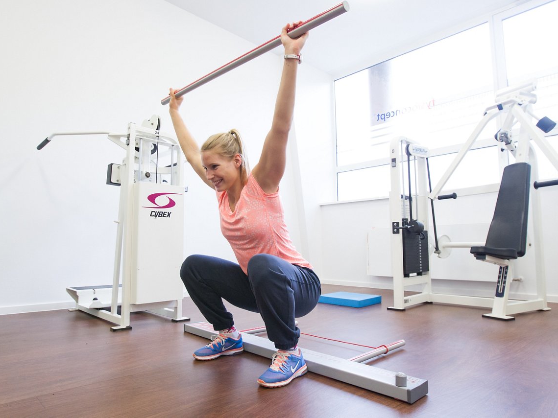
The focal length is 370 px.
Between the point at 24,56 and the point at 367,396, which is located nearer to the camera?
the point at 367,396

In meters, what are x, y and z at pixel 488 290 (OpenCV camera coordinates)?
(1.81, 0.71, 3.28)

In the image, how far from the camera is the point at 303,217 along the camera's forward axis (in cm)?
451

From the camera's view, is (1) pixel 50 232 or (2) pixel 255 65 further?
(2) pixel 255 65

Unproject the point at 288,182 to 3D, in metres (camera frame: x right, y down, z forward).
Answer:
(0.11, -0.32, 4.56)

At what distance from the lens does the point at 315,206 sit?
15.3 ft

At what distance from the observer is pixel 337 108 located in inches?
200

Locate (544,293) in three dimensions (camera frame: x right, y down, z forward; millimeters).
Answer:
(1836, 585, 2631)

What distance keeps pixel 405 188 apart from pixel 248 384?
8.59 ft

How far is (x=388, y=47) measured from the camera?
445cm

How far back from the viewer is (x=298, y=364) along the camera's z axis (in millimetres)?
1265

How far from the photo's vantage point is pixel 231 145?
131 cm

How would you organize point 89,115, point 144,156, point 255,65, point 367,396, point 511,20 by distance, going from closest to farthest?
point 367,396
point 144,156
point 89,115
point 511,20
point 255,65

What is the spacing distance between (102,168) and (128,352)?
192cm

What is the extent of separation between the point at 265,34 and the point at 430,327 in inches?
137

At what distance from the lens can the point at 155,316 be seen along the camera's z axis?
252 cm

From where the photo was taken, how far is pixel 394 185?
2.78m

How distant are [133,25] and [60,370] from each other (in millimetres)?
3033

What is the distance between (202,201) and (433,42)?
308 cm

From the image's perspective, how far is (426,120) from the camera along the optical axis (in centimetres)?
413

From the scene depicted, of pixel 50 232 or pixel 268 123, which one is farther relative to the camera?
pixel 268 123

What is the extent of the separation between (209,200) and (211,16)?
1.91 metres

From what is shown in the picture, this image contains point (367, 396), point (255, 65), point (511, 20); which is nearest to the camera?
point (367, 396)
